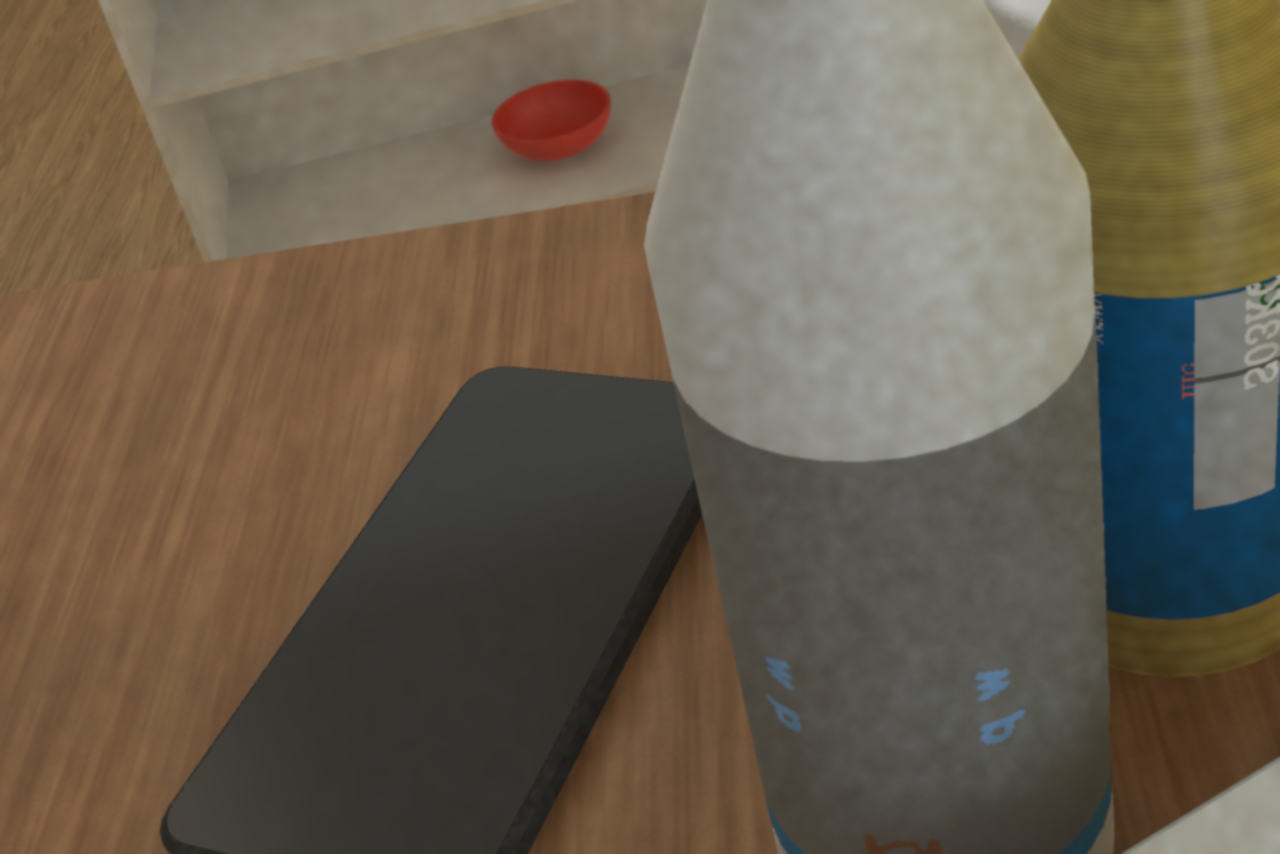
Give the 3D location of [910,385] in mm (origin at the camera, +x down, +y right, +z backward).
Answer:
(-5, 32, -216)

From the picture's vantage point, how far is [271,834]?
33.1 centimetres

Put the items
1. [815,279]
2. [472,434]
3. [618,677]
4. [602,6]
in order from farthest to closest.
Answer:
[602,6] → [472,434] → [618,677] → [815,279]

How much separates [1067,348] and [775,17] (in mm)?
57

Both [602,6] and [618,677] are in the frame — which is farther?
[602,6]

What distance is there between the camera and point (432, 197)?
4.804 feet

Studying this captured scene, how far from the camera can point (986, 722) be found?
0.26 meters

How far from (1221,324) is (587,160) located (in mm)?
1207

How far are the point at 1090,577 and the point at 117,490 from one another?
0.26 m

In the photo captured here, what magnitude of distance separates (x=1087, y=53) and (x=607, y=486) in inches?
6.12

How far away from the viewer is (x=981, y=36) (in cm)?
21.1

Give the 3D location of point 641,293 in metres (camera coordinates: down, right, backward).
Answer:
(-0.034, 0.000, -0.459)

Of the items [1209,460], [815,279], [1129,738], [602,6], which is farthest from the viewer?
[602,6]

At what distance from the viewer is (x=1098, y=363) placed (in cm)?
29.1

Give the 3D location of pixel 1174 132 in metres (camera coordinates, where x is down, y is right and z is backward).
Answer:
(-0.043, 0.079, -0.267)

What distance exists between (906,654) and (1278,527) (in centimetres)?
10.0

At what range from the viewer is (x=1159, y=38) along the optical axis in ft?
0.87

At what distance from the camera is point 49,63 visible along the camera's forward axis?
7.400ft

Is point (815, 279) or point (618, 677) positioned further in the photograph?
point (618, 677)

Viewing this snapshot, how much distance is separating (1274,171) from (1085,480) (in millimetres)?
62

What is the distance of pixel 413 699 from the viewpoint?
351 mm

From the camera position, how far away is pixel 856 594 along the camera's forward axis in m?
0.24
